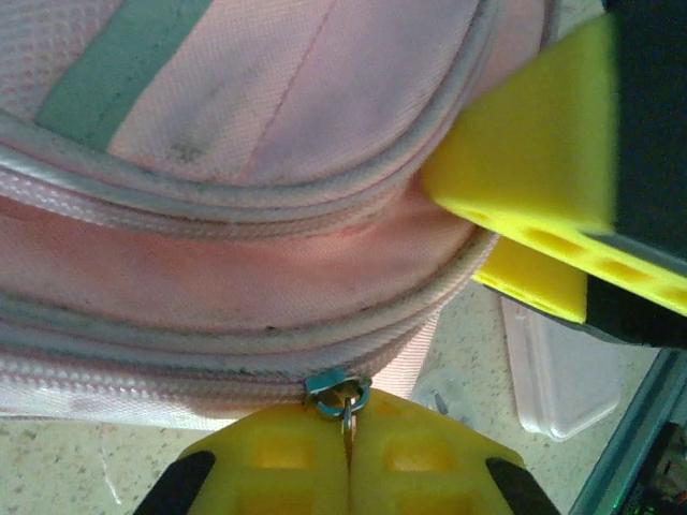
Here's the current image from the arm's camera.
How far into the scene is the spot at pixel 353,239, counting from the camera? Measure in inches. 3.5
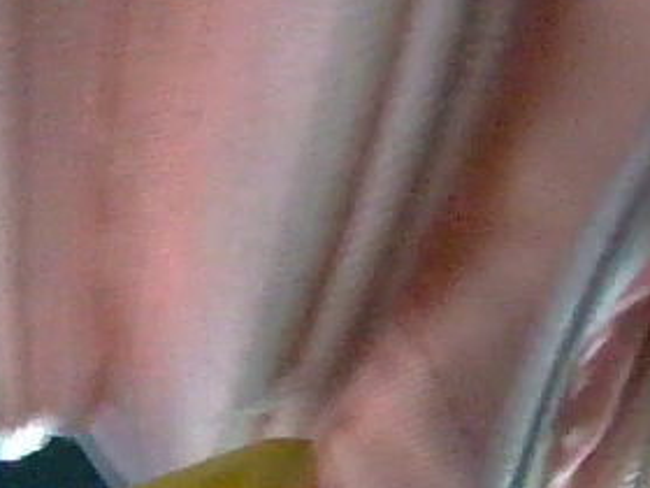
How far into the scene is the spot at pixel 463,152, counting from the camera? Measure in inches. 3.2
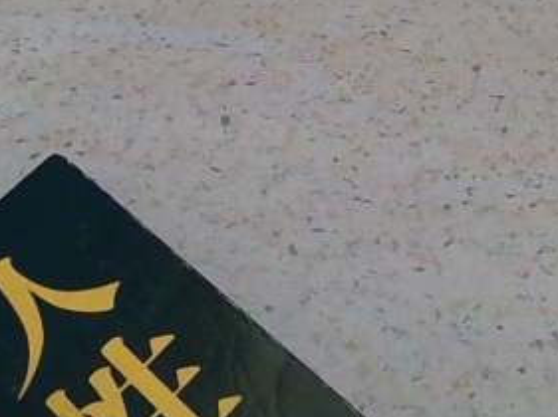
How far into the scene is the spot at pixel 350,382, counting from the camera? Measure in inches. 7.6
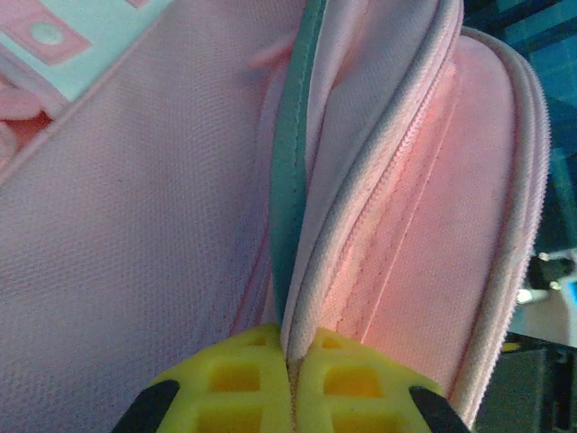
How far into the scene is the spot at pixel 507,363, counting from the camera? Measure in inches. 7.7
